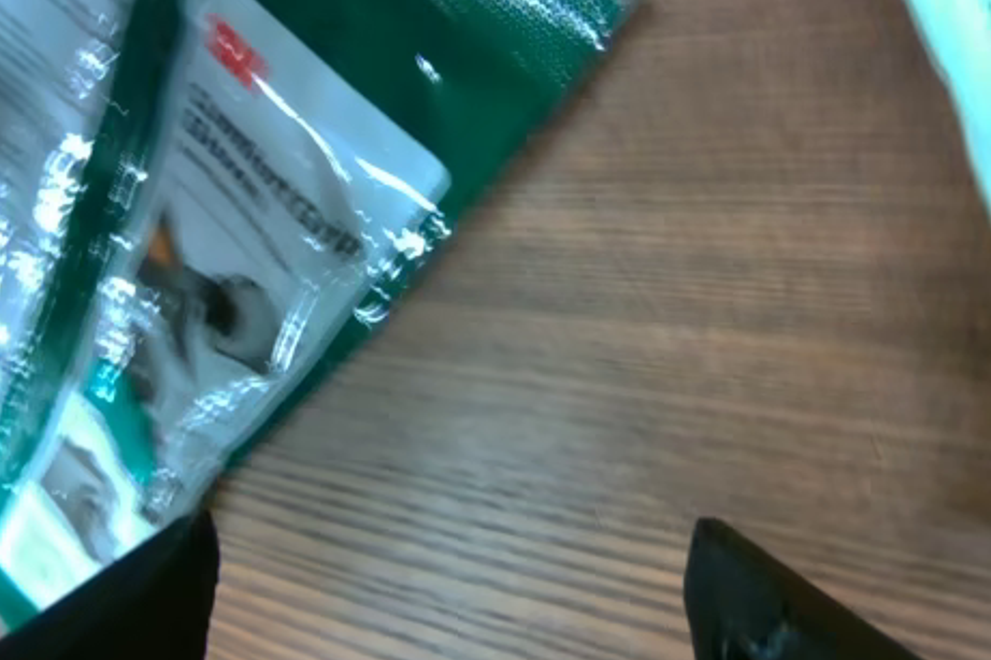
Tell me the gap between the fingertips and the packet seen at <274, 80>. Around 10.3 cm, I'd say.
